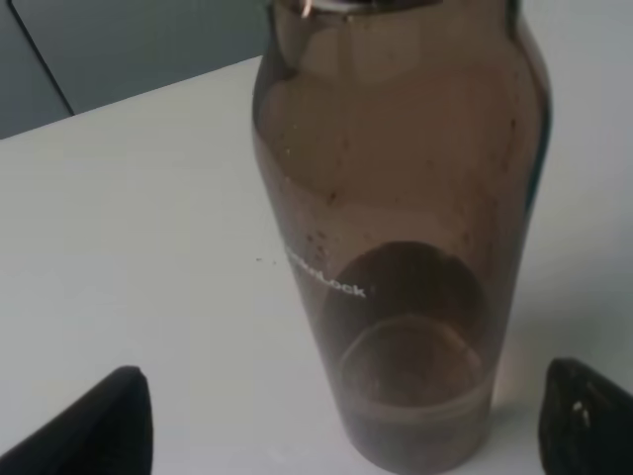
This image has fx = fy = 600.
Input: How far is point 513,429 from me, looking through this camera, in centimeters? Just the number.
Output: 24.3
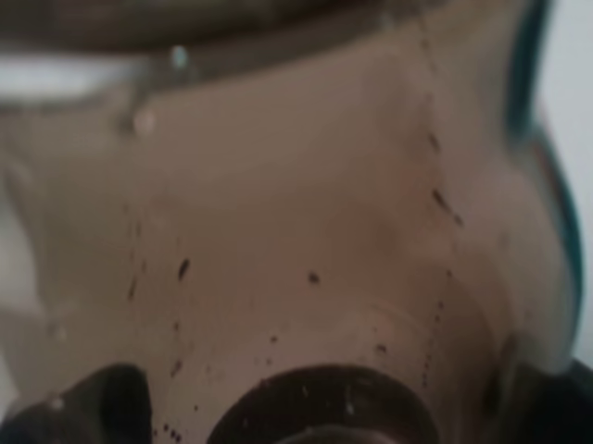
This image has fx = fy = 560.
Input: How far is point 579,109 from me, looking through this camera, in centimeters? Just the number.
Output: 30.4
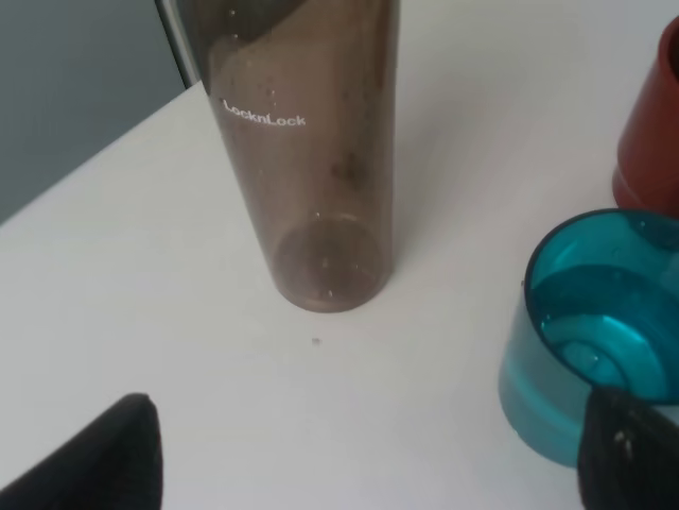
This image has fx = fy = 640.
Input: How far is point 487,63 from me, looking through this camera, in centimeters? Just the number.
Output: 39.1
